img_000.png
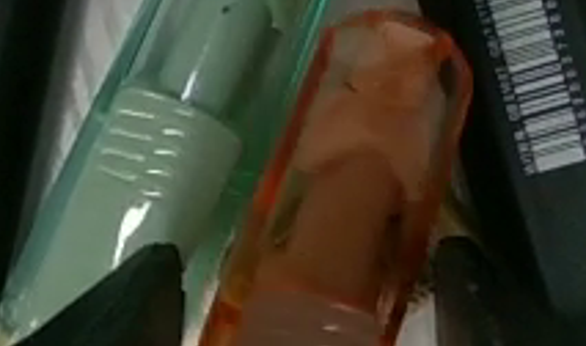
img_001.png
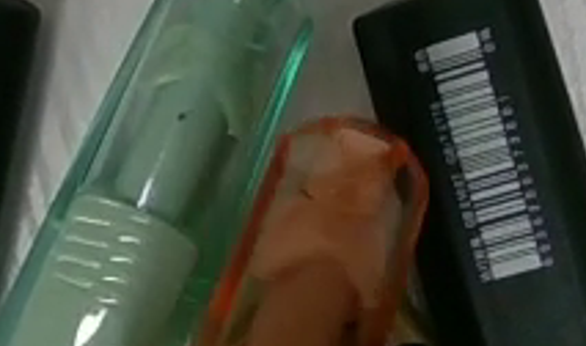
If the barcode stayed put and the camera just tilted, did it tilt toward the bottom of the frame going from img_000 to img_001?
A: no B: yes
A: no

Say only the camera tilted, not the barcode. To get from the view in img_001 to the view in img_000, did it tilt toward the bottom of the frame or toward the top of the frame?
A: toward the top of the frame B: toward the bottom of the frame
B: toward the bottom of the frame

